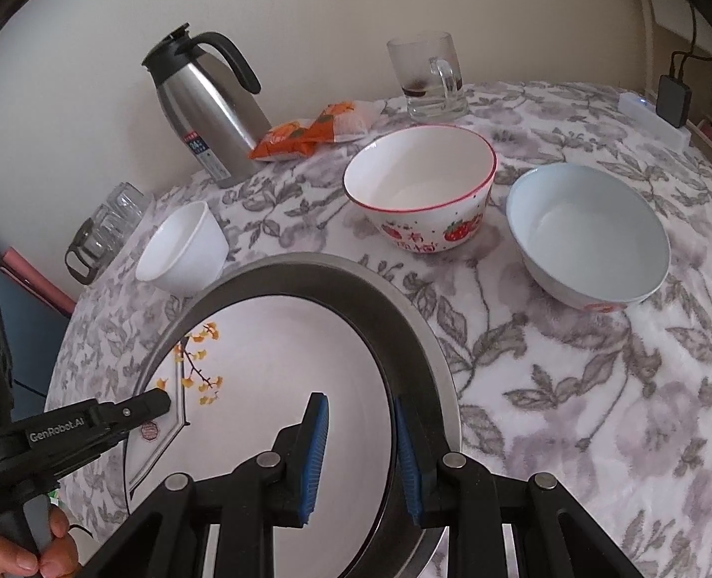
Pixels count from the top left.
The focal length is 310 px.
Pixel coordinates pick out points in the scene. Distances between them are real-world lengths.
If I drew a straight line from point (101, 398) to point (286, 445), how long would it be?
about 41.4cm
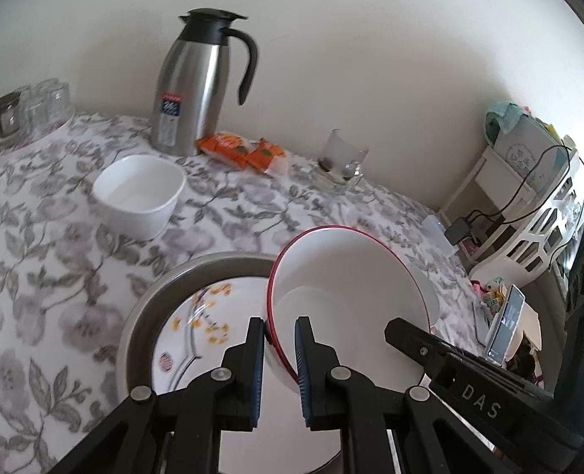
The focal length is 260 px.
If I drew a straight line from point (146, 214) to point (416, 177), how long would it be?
about 68.9cm
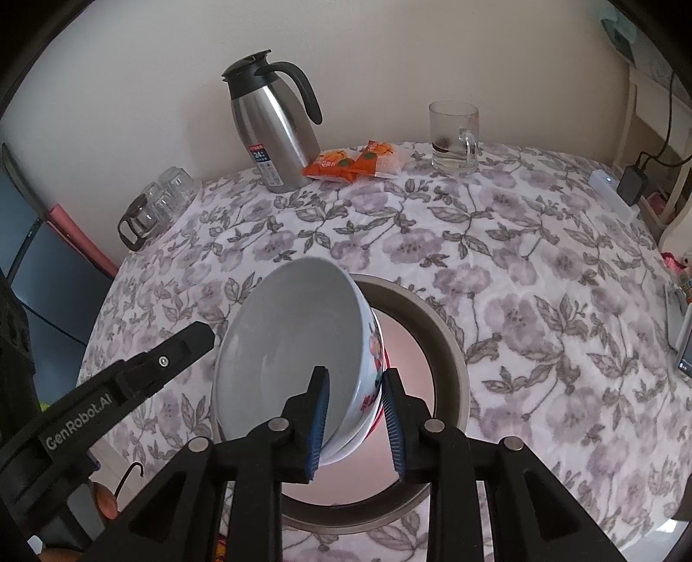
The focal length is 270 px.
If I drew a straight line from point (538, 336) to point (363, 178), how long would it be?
about 35.8cm
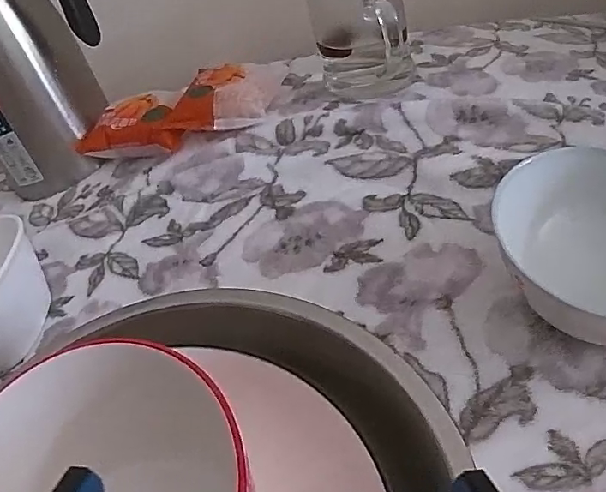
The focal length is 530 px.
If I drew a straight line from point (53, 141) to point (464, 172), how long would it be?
about 34.6cm
